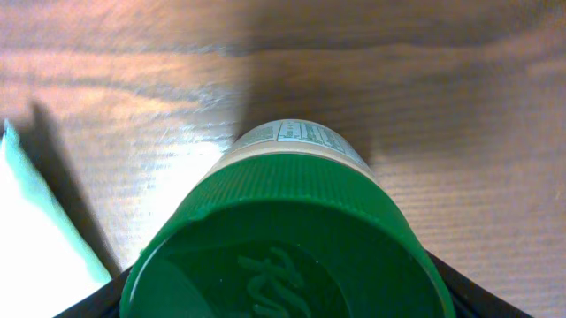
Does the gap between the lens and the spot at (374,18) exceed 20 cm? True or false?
false
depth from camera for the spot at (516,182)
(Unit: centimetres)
12.9 cm
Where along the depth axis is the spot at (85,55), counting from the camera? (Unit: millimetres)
125 mm
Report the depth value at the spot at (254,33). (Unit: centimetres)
11.8 cm
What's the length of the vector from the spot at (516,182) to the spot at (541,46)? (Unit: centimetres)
5.8 cm
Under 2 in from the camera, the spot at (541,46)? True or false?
false
